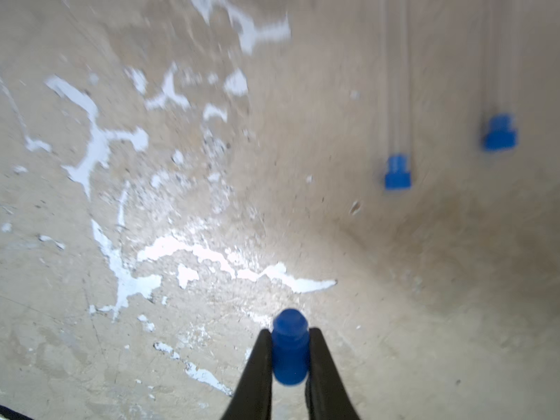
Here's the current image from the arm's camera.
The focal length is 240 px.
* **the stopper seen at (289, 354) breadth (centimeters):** 1.3
